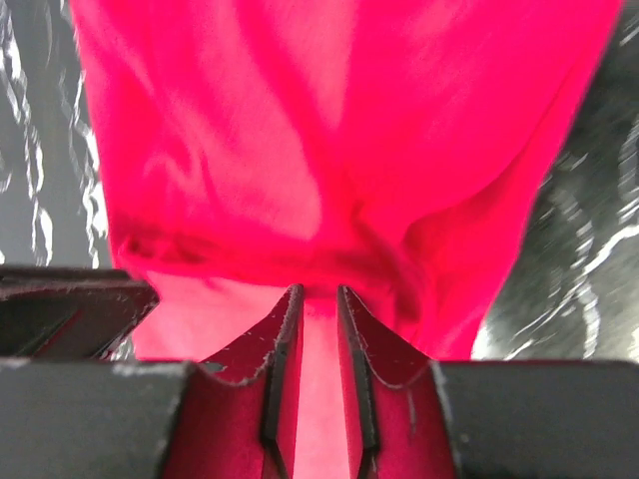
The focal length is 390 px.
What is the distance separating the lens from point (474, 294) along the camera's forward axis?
0.146 metres

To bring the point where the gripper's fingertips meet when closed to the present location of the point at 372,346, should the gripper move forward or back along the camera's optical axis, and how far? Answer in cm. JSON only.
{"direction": "back", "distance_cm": 6.2}

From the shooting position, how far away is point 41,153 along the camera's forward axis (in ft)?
0.760

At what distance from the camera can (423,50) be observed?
0.438 ft

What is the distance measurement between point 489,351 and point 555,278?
39 millimetres

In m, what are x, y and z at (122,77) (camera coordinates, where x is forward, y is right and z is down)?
(0.179, -0.093, -0.077)

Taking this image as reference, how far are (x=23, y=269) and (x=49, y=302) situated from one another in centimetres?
3.5

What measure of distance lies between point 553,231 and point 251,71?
0.427 ft

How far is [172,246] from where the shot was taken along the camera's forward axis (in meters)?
0.198

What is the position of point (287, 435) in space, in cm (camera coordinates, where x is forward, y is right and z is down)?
(7.8, -0.7, 3.8)

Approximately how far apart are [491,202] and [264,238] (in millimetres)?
95

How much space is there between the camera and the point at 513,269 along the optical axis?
5.68 inches

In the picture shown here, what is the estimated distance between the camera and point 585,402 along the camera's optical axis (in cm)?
3.2

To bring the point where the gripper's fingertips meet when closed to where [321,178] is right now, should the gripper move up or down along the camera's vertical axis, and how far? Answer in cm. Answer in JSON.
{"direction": "up", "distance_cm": 4.6}

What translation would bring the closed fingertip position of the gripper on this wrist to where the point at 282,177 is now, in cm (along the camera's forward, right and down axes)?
(1.5, -1.6, -4.7)

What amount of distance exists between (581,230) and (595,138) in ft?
0.099

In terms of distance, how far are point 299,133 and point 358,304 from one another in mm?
76

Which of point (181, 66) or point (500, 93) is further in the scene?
point (181, 66)

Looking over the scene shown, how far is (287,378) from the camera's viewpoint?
7.6cm

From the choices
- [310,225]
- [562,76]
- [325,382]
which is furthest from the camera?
[325,382]

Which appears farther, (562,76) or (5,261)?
(5,261)

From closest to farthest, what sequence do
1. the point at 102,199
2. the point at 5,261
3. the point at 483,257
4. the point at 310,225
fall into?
the point at 483,257 < the point at 310,225 < the point at 102,199 < the point at 5,261

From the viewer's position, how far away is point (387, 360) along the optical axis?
78 mm

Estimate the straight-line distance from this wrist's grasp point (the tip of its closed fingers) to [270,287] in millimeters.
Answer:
39

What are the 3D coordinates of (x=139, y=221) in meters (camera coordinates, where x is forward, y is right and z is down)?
(0.202, -0.096, -0.012)

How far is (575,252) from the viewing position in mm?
135

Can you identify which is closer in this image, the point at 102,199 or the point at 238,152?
the point at 238,152
